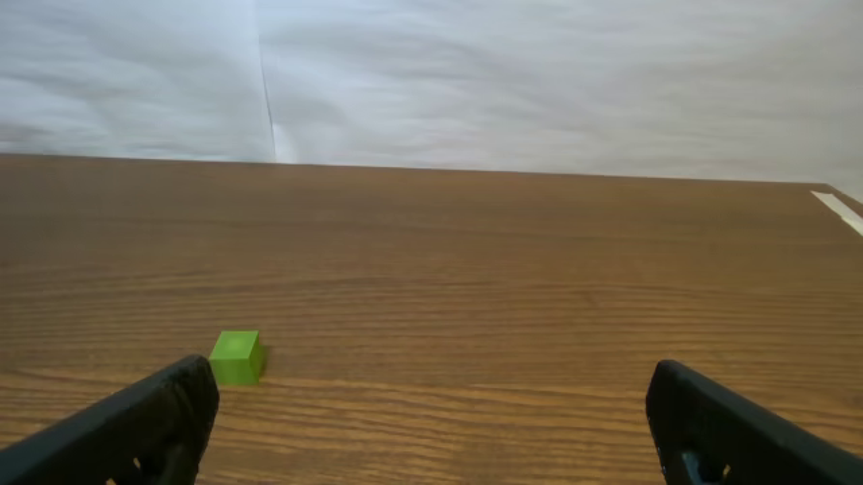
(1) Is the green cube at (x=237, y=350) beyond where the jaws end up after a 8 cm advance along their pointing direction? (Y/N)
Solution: Y
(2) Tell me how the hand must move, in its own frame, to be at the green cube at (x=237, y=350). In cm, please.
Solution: You'd move 13.5 cm left, 13.3 cm down and 15.7 cm forward.
